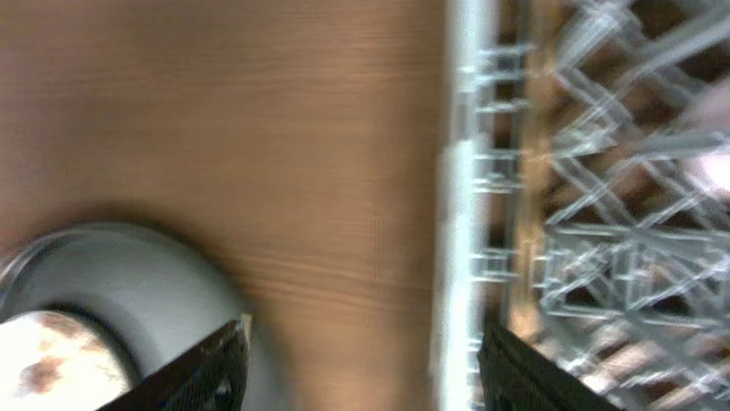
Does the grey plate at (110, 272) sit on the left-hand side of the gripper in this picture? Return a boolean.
True
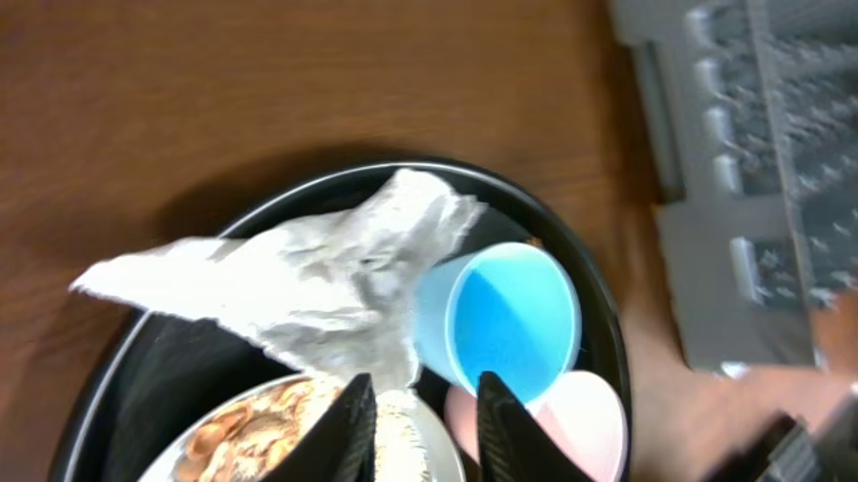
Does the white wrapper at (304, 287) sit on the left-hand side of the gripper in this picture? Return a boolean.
True
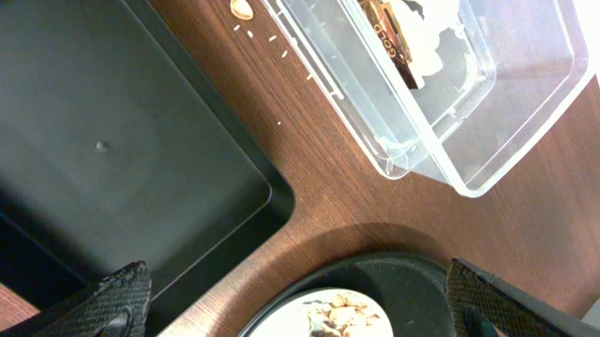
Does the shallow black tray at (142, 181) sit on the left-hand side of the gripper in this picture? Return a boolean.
True
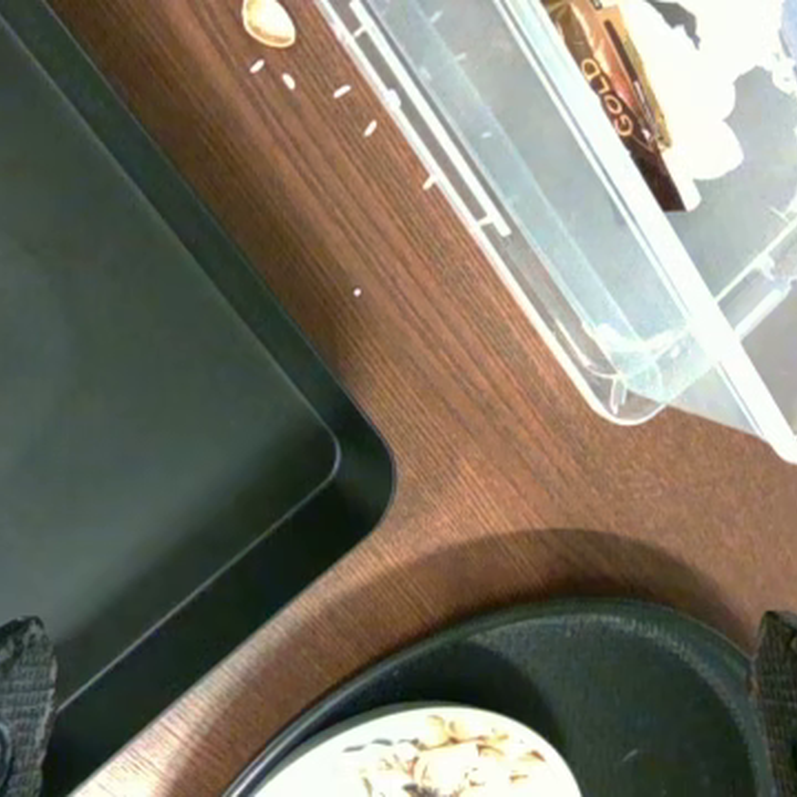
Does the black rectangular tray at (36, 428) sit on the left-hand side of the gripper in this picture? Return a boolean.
True
